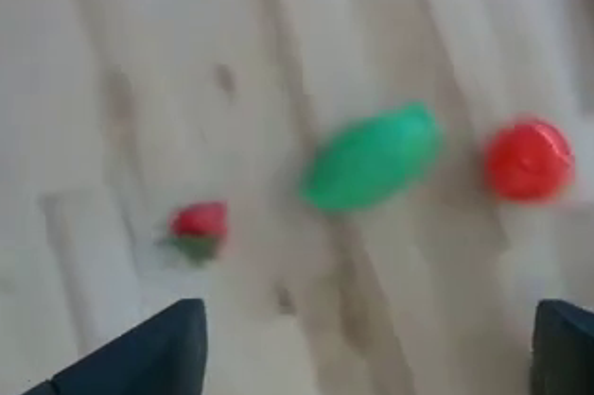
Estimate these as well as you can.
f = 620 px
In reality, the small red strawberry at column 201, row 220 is 3.3 cm wide.
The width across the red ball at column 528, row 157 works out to 5.3 cm.
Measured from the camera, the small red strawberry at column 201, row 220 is 35.5 cm away.
